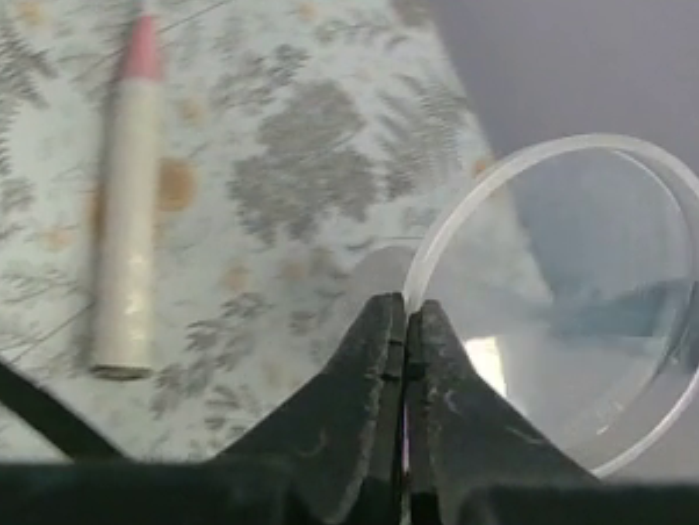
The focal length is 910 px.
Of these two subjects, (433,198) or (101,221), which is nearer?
(101,221)

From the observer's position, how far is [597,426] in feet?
0.581

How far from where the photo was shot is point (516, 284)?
0.182 meters

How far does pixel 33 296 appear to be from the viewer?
1.488ft

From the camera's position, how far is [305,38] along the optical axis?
63.8 cm

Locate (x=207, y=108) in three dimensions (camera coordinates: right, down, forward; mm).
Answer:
(-86, -95, 559)

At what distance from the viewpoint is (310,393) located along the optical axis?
0.329ft

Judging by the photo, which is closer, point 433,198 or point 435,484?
point 435,484

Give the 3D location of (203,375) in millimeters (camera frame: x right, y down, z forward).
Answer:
(-80, 62, 517)

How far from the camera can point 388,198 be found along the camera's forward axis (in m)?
0.670

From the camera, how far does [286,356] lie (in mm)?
565

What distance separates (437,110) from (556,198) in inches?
22.74

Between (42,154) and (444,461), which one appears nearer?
(444,461)

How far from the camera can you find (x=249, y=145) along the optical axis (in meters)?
0.578

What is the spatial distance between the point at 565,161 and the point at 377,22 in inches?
22.22

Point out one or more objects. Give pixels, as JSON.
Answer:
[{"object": "clear round lid", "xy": [597, 293]}]

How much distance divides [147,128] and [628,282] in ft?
1.191

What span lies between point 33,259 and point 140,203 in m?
0.060
